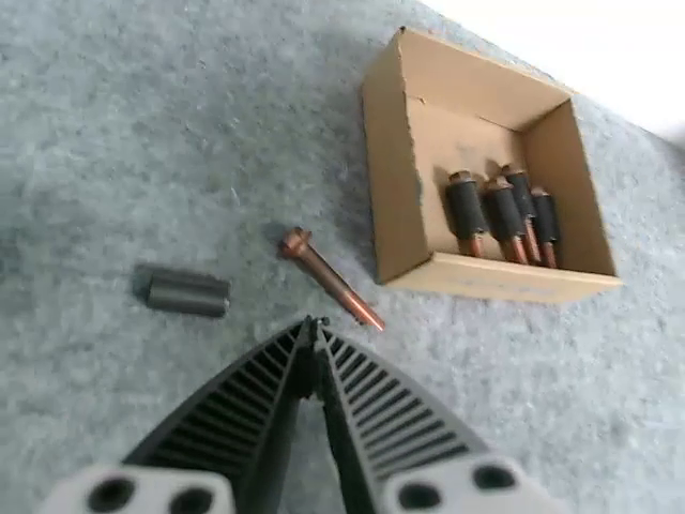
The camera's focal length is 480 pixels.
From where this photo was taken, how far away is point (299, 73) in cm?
30.6 centimetres.

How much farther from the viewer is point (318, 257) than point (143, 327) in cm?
4.0 centimetres.

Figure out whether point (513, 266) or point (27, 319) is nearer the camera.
Point (27, 319).

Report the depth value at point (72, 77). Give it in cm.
24.0 centimetres.

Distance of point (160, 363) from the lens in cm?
21.2 centimetres.

